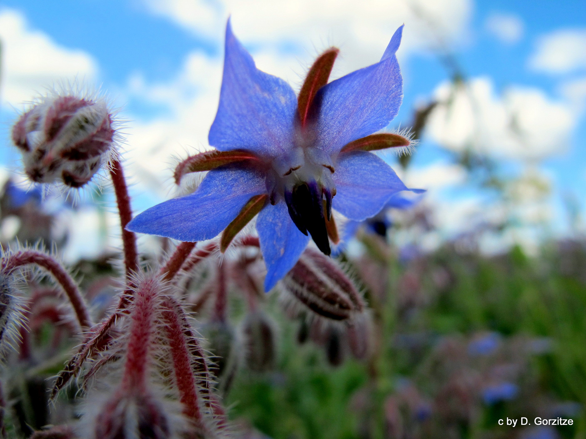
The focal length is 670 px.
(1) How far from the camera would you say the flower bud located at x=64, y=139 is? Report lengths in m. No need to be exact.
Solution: 0.05 m
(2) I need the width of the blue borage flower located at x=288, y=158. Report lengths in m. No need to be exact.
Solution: 0.03 m
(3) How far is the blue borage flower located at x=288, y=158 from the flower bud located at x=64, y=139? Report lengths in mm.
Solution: 19 mm
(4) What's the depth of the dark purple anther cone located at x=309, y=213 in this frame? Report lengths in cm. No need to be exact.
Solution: 6 cm
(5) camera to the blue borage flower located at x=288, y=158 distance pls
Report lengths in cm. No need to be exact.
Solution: 6 cm
